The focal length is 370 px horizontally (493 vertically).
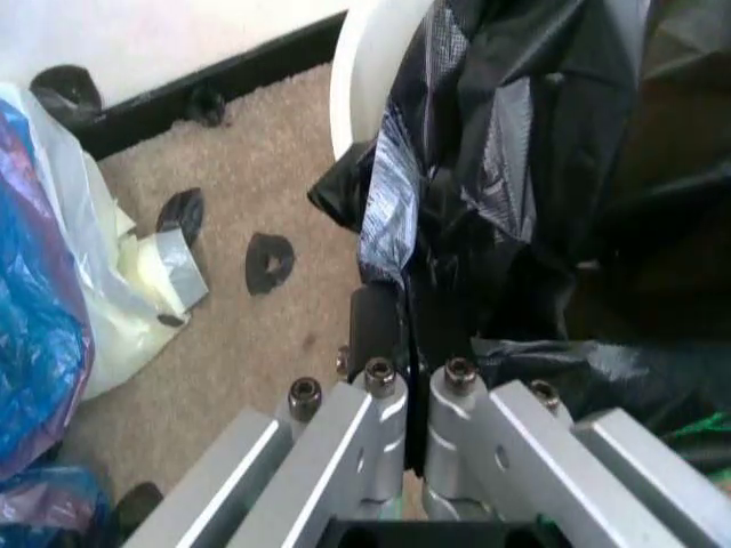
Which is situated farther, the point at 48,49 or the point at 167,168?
the point at 167,168

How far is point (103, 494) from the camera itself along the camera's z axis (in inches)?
14.86

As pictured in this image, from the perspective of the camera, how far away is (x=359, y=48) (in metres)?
0.227

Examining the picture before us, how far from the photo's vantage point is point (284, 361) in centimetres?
42.4

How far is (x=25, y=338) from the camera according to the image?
0.322 m

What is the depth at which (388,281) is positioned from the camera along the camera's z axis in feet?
0.386

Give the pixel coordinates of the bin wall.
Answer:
(363,80)

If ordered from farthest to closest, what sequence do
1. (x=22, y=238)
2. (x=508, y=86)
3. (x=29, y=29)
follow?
(x=29, y=29), (x=22, y=238), (x=508, y=86)

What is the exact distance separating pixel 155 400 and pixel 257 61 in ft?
1.175

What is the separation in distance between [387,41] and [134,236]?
0.367m

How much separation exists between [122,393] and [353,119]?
375 millimetres

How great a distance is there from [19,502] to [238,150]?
0.364 m

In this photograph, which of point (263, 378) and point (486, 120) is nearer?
point (486, 120)

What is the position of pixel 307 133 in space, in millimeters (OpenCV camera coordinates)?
(-79, -150, 524)

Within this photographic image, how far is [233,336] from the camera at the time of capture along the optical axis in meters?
0.437

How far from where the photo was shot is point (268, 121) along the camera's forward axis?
0.529m

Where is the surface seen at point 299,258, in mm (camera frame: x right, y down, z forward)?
(-80, -15, 465)

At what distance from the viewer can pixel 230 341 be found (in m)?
0.435
